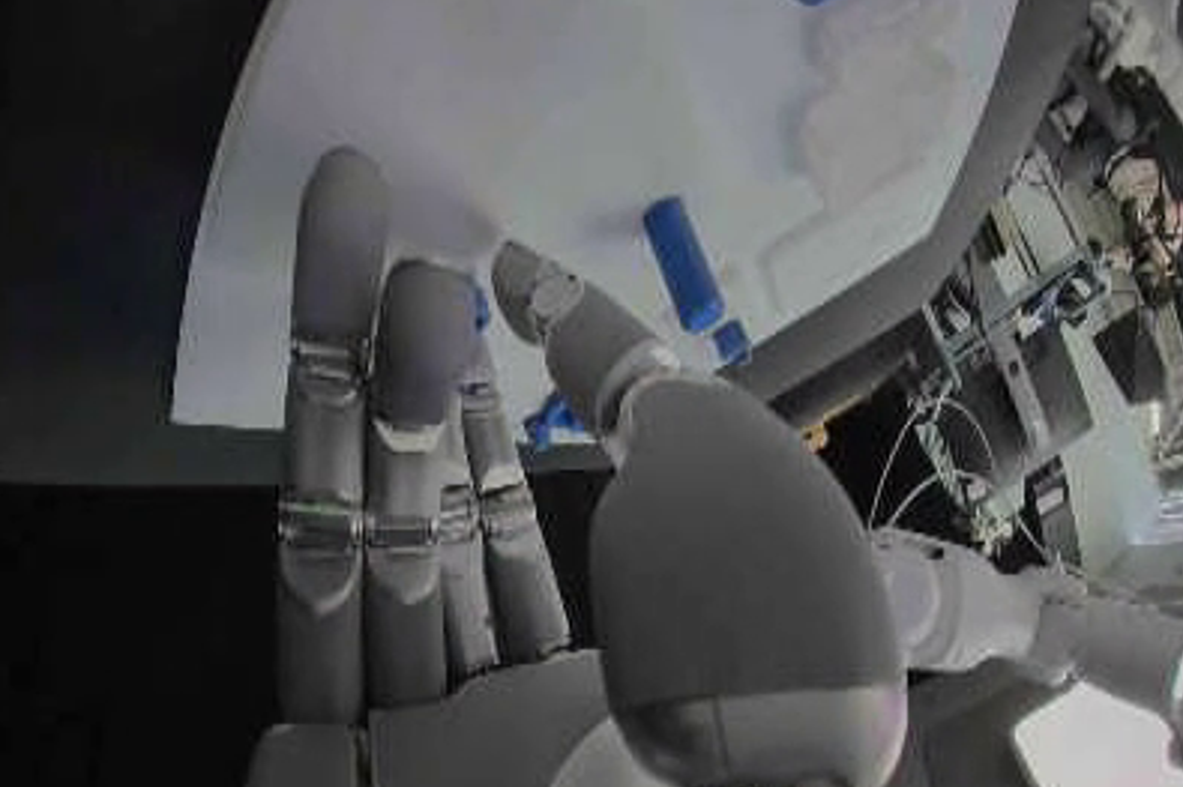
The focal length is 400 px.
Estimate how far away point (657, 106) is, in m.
0.111
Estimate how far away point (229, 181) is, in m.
0.072
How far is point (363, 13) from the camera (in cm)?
6.2
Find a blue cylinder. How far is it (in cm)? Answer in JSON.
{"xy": [681, 258], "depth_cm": 12.7}
